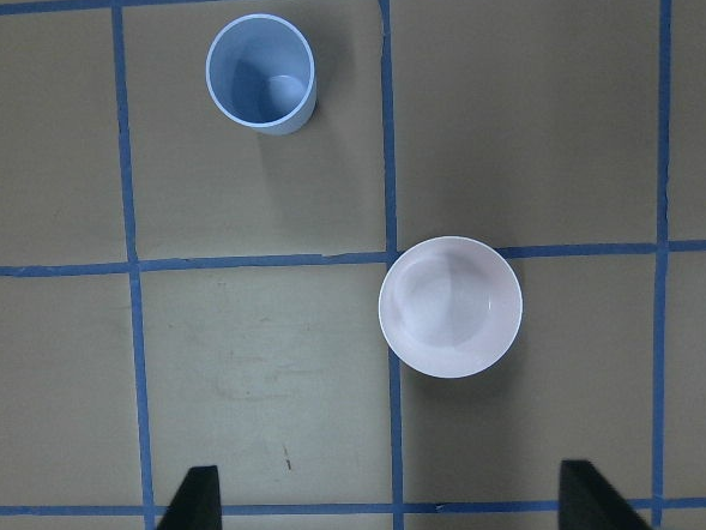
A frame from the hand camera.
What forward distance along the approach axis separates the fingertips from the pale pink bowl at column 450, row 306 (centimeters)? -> 34.0 centimeters
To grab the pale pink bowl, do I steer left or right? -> right
